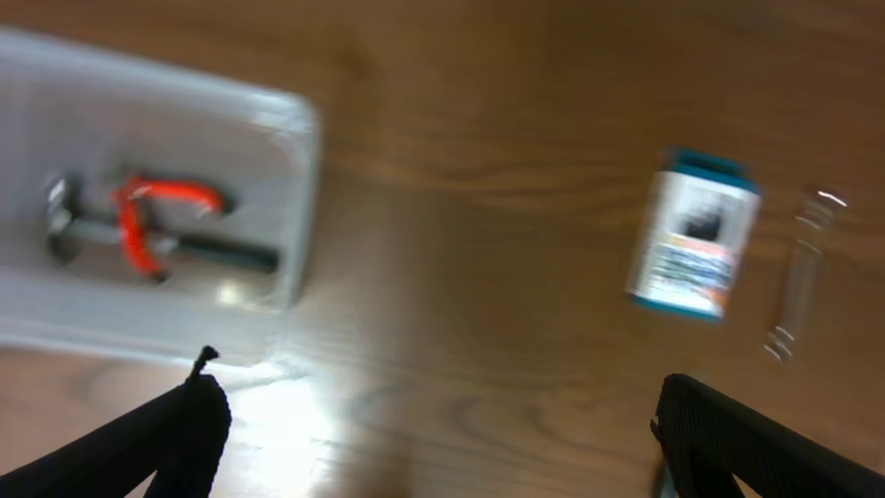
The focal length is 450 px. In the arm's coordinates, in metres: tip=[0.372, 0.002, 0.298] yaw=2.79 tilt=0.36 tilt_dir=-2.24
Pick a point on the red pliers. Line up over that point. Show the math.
Red pliers: at (140, 188)
Going straight down, the gripper lands at: (399, 257)
Error right in the picture ≈ -0.215 m
Error up in the picture ≈ 0.058 m
Picture right, in the arm's axes = (cos(yaw), sin(yaw)) = (cos(2.79), sin(2.79)) = (-0.939, 0.344)
Picture up, in the arm's axes = (-sin(yaw), cos(yaw)) = (-0.344, -0.939)
Move = error right · picture right + error up · picture up = -0.215 · (-0.939, 0.344) + 0.058 · (-0.344, -0.939) = (0.182, -0.128) m
Target = tip + move = (0.372, 0.002) + (0.182, -0.128) = (0.554, -0.126) m
Length of the move = √(0.182² + (-0.128)²) = 0.223 m
Lined up already (within 0.02 m)? 0.223 ≥ 0.02, so no
